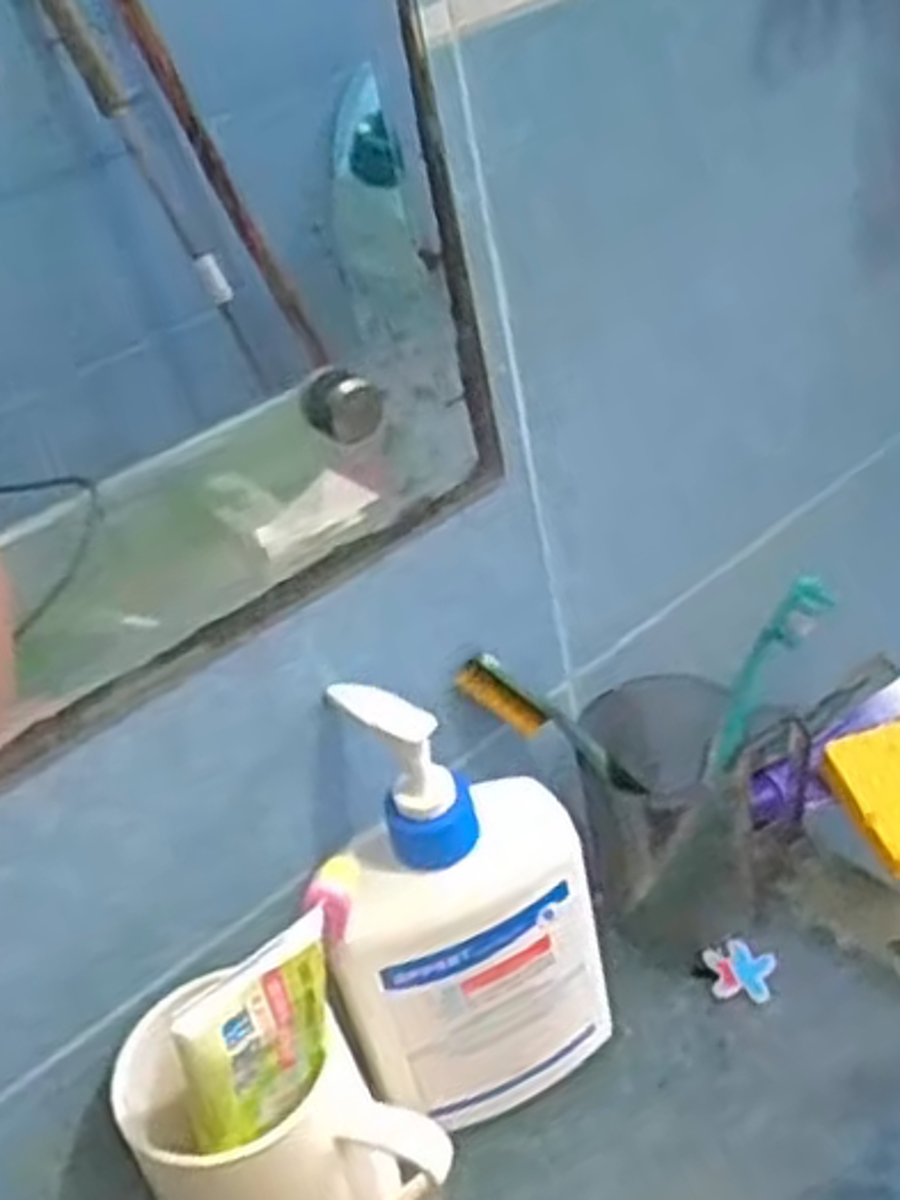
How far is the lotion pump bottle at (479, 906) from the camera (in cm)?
50.1
